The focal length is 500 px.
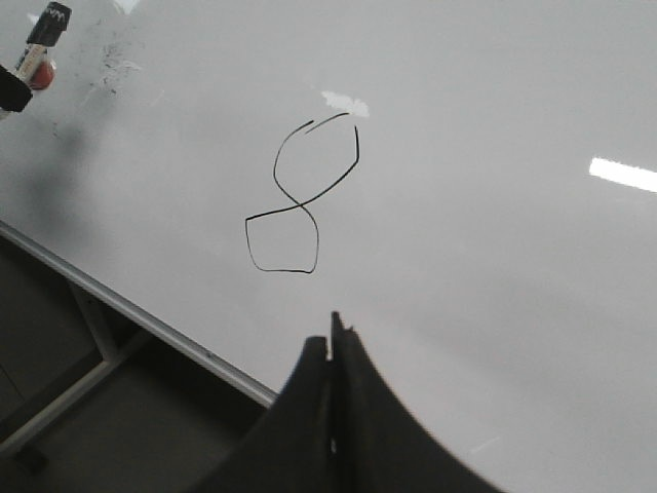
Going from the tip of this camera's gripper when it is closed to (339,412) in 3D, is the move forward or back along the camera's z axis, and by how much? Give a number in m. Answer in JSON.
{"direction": "back", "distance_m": 0.026}

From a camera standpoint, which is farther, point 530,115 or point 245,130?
point 245,130

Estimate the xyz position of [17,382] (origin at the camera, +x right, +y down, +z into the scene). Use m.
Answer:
(-0.679, 0.326, 1.127)

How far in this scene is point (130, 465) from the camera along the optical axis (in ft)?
3.711

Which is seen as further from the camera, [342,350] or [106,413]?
[106,413]

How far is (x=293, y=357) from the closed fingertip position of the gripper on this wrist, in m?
0.354

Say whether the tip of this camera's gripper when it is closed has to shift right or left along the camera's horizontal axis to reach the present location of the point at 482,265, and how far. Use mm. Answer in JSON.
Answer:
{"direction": "right", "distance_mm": 111}

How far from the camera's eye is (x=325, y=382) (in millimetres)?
90

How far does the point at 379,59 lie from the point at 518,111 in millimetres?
119

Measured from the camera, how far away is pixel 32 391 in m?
1.160

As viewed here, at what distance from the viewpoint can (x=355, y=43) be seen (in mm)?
416

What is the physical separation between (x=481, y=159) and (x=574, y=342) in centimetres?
13.8

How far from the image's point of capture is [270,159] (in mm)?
465

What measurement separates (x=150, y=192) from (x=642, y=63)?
45.6 cm

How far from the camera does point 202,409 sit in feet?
3.998

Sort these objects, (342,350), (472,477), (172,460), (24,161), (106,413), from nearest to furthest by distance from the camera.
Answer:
(472,477) < (342,350) < (24,161) < (172,460) < (106,413)

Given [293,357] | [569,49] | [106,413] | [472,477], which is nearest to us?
[472,477]

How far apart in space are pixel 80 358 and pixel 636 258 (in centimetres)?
122.8

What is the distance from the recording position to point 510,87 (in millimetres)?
354

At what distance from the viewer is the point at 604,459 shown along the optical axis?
0.330 metres

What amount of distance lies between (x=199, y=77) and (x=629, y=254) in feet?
1.321

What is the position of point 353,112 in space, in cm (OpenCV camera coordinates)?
(2.4, -10.1, 41.9)

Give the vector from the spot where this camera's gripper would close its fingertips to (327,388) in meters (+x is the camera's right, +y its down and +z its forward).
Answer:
(-0.003, -0.005, -0.027)

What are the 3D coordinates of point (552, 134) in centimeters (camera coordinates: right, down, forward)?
(15.2, -6.7, 34.1)

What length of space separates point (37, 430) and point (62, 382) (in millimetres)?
112

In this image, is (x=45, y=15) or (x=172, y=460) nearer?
(x=45, y=15)

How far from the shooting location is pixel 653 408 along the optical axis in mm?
313
